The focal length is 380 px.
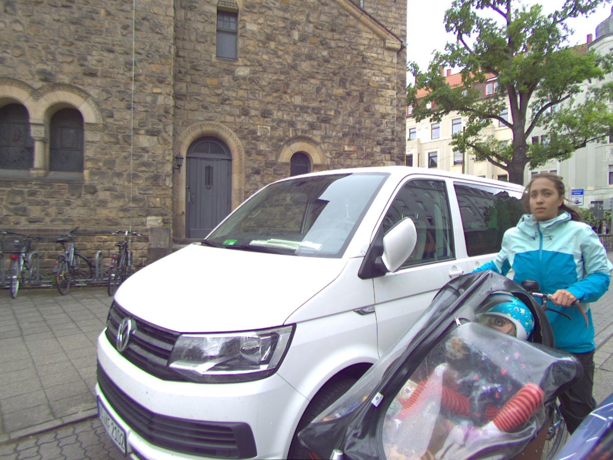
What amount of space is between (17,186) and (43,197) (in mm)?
518

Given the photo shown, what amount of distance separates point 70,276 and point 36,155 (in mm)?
2742

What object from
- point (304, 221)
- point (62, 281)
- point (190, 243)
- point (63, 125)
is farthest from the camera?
point (63, 125)

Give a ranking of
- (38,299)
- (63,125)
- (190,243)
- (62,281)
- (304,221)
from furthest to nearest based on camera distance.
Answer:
(63,125), (62,281), (38,299), (304,221), (190,243)

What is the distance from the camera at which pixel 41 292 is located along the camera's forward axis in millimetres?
7065

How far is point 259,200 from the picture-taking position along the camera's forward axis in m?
3.56

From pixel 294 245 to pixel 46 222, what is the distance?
8.00 metres

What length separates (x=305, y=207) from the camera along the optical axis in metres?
4.13

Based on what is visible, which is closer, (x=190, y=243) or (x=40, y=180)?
(x=190, y=243)

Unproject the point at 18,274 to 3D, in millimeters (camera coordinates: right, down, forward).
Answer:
(-5157, 764, 6696)

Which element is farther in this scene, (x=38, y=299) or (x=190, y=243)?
(x=38, y=299)

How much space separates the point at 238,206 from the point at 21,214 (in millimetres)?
6966

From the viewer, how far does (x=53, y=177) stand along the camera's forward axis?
8166 mm

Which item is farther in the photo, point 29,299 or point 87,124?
point 87,124

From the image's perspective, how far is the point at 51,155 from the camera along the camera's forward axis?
846 cm

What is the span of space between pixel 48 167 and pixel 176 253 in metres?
7.62

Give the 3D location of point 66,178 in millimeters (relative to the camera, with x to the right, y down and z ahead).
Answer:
(-5259, -1092, 8199)

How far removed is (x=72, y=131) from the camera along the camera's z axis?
8515 mm

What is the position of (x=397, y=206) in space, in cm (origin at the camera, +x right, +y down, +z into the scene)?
(56, -14, 238)

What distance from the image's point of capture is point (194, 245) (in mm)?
3222

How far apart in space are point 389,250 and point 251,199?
4.23 ft

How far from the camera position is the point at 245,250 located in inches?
90.1

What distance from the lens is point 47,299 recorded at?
6.49 metres
